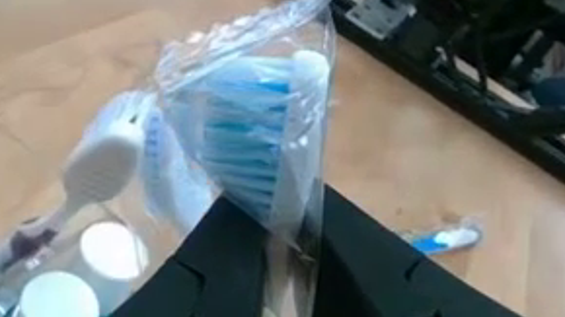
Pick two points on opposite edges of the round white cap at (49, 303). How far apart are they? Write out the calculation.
True span: about 2.1 cm
Edge pixels: (20, 303), (98, 303)
Span in the image = 98 - 20 = 78 px
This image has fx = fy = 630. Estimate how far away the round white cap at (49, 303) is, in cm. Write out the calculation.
Depth = focal length * true span / span in the image = 630 * 2.1 / 78 = 17.0 cm
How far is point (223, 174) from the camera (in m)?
0.094
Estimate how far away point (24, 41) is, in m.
0.438
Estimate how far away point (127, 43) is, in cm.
49.7
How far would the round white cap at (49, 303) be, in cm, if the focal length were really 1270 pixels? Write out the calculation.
Depth = focal length * true span / span in the image = 1270 * 2.1 / 78 = 34.2 cm
